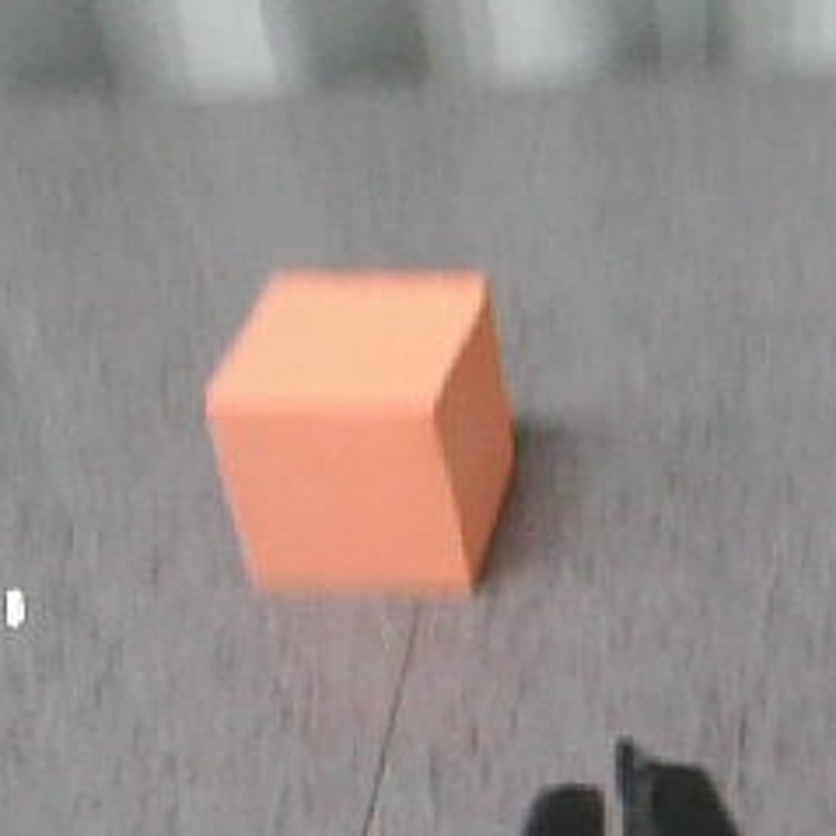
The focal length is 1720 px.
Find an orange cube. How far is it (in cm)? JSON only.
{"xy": [362, 414], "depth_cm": 42.1}
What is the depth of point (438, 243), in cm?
61.0
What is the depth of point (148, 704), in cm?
42.7
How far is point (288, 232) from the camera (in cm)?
62.4
